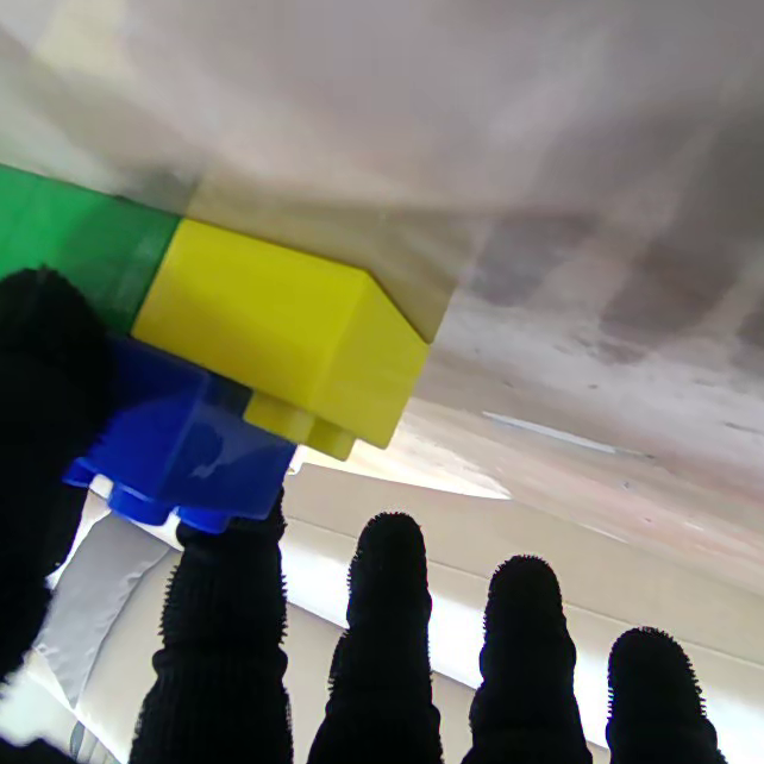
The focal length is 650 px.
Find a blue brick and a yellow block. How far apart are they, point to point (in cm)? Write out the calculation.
Blue brick: at (182, 456), depth ≈ 8.4 cm
Yellow block: at (277, 317), depth ≈ 8.3 cm
Offset across the image ≈ 2.2 cm
Depth offset = 8.4 − 8.3 = 0.1 cm
Total distance = √(offset across the image² + depth offset²) = √(2.2² + 0.1²) = 2.2 cm
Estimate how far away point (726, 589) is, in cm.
39.9
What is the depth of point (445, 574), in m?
0.498
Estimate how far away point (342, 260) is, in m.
0.083
